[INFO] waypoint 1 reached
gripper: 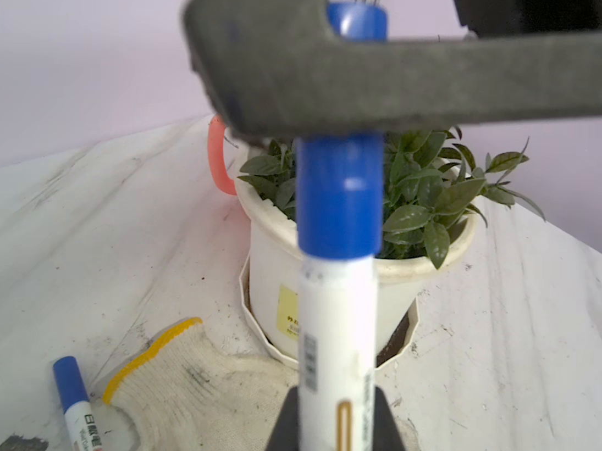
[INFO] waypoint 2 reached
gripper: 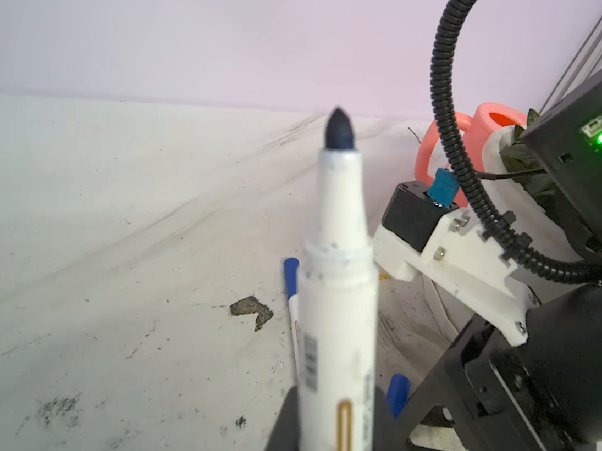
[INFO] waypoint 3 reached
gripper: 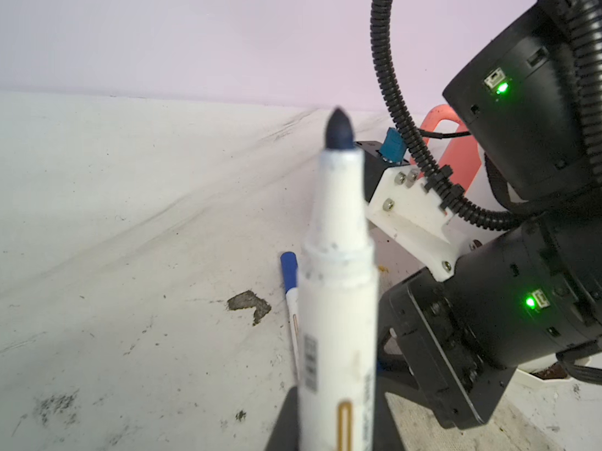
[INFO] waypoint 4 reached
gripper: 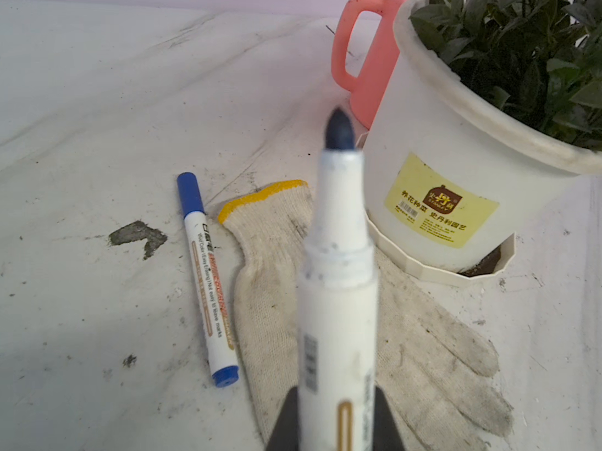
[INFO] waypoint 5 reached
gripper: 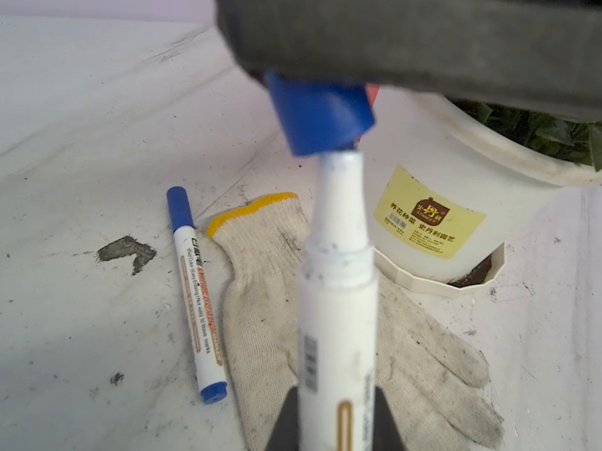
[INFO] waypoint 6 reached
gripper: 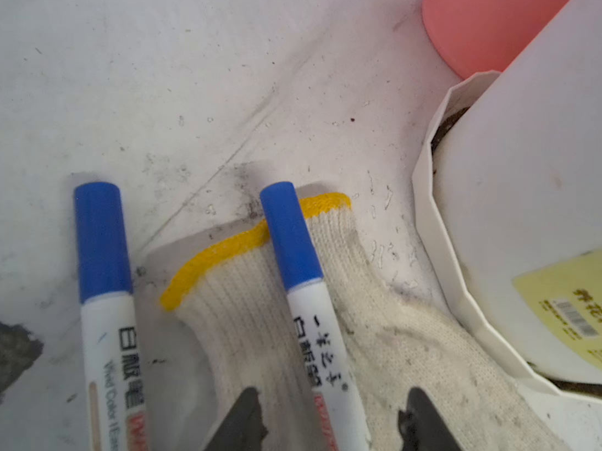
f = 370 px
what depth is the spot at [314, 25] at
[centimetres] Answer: 19.3 centimeters.
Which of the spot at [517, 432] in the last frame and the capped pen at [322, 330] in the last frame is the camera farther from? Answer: The spot at [517, 432] in the last frame.
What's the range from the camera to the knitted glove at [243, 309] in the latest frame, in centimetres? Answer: 12.6 centimeters.
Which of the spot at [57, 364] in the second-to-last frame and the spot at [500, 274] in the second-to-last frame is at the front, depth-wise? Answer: The spot at [57, 364] in the second-to-last frame.
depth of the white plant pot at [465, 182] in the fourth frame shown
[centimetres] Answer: 21.0 centimeters.
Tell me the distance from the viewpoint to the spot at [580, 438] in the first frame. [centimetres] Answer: 29.3 centimeters.
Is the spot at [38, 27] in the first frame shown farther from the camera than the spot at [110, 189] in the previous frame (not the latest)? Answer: Yes.
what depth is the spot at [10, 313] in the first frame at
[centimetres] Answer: 30.4 centimeters.
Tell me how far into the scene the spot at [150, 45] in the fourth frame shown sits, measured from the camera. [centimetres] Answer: 36.5 centimeters.
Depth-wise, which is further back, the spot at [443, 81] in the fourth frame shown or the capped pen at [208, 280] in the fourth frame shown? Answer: The capped pen at [208, 280] in the fourth frame shown.
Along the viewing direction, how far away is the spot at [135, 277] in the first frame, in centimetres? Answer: 34.1 centimeters.
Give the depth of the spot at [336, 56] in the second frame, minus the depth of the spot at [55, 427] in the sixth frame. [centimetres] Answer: 35.0 centimeters.
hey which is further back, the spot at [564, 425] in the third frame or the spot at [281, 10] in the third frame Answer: The spot at [281, 10] in the third frame.
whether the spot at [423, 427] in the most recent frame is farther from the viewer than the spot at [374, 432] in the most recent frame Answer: No.
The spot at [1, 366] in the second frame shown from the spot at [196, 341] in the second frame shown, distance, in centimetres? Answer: 10.4 centimeters.
